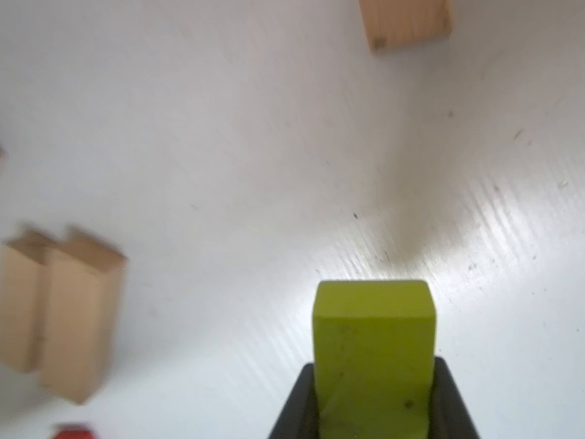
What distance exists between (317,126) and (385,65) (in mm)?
35

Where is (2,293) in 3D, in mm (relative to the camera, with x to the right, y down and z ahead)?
(-144, 34, 204)

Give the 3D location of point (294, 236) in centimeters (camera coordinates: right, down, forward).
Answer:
(0.2, 0.7, 15.2)

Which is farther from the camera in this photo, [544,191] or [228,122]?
[228,122]

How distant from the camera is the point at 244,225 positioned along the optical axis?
0.518ft

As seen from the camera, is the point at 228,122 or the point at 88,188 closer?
the point at 228,122

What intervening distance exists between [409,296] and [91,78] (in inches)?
6.34

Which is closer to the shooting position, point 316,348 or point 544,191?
point 316,348

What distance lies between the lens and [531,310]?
126 millimetres

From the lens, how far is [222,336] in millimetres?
182

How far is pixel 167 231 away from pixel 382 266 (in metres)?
0.105

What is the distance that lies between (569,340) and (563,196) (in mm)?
62

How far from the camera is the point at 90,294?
185 mm

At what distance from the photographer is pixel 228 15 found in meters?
0.131

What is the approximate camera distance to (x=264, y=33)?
0.128 metres

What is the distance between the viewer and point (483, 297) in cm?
13.2

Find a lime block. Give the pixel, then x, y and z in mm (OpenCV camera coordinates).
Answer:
[374, 338], at (20, 26, 75)

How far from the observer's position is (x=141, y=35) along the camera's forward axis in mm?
147
